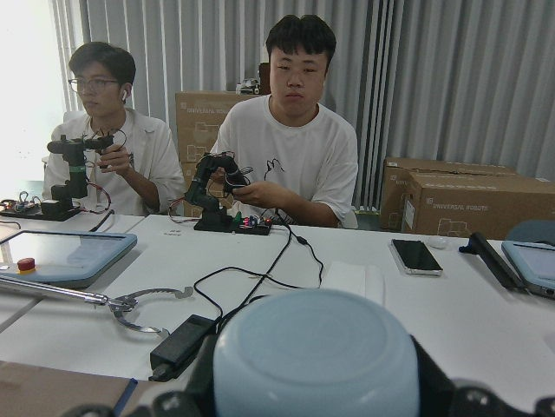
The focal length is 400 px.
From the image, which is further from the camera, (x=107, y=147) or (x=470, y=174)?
(x=470, y=174)

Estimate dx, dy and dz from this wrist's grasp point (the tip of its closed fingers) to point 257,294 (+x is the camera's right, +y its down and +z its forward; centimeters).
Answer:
(-5.4, 10.6, 61.1)

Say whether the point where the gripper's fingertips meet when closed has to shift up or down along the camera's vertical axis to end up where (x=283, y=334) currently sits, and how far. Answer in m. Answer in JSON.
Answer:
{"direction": "up", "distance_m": 0.020}

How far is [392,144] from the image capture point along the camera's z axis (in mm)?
3199

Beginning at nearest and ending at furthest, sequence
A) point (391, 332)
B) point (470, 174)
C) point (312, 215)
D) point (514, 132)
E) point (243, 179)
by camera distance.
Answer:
1. point (391, 332)
2. point (243, 179)
3. point (312, 215)
4. point (470, 174)
5. point (514, 132)

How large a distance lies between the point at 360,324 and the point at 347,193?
1.281 m

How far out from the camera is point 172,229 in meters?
1.052

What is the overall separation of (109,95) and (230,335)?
142.2 centimetres

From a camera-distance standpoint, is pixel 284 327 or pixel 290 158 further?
pixel 290 158

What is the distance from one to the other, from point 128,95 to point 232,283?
3.170ft

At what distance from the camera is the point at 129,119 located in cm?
146.9

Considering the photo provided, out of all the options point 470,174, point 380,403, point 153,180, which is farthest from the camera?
point 470,174

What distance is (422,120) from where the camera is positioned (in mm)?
3097

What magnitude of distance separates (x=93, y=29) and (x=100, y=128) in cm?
221.7

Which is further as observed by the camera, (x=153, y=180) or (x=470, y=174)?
(x=470, y=174)

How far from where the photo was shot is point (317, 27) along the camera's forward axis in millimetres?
1084

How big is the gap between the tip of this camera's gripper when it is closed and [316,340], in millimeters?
47

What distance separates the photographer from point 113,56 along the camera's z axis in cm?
135.2

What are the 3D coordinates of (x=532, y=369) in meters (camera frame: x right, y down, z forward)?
(0.375, 0.239, 0.595)

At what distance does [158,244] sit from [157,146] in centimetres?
64.7

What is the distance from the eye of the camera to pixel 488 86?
2953 millimetres

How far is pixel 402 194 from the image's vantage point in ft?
9.586

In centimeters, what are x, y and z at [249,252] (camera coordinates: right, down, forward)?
(-7.0, 10.2, 94.2)

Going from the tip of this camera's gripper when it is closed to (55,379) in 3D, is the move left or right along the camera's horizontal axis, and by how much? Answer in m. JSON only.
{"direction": "left", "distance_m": 0.262}

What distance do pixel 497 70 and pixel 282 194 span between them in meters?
2.473

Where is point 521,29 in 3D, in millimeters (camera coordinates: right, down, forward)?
(1693, -1253, 2801)

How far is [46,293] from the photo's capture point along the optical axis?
70.9 centimetres
